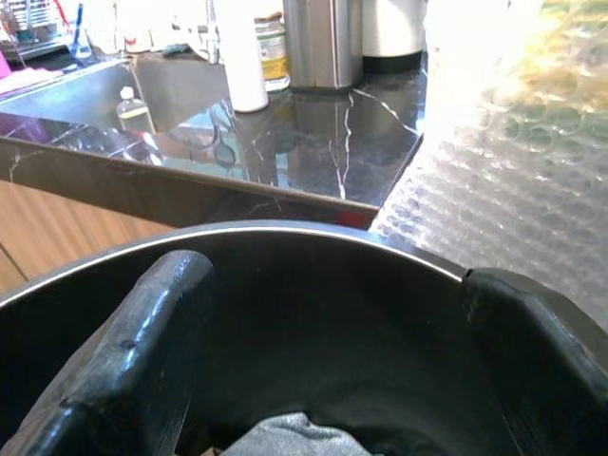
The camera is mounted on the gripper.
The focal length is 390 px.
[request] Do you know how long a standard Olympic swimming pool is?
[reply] A standard Olympic swimming pool is 50 metres long.
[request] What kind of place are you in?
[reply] A kitchen-like area with a sink
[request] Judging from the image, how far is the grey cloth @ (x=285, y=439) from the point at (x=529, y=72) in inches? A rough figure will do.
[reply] 9 inches.
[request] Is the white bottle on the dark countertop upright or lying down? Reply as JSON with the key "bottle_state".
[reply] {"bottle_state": "upright"}
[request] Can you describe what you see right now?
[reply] I'm looking into a round black container with some grey fabric at the bottom, beside a dark marbled counter with a sink and bottles and a sheet of bubble wrap.
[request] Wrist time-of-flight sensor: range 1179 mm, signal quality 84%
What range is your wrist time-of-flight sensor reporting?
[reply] The wrist time-of-flight sensor is reporting a range of 1179 mm.
